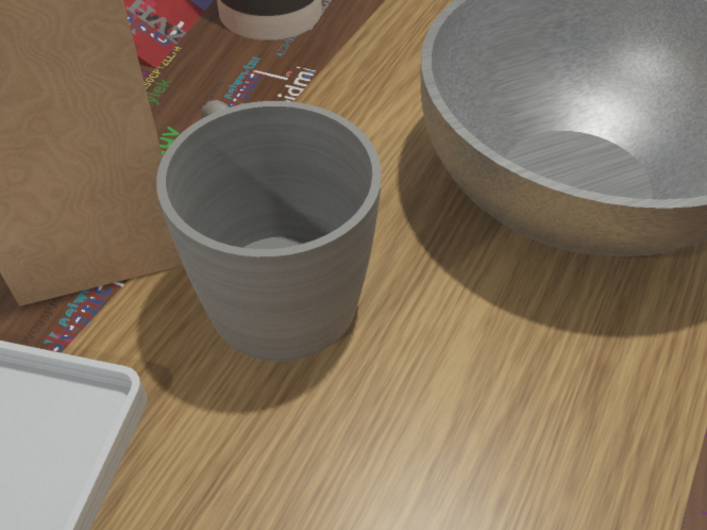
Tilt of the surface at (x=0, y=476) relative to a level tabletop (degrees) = 0
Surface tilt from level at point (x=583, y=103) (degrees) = 35
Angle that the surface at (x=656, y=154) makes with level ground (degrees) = 33
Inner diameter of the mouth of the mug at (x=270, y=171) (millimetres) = 69
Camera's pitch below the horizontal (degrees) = 50
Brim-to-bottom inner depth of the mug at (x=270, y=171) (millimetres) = 64
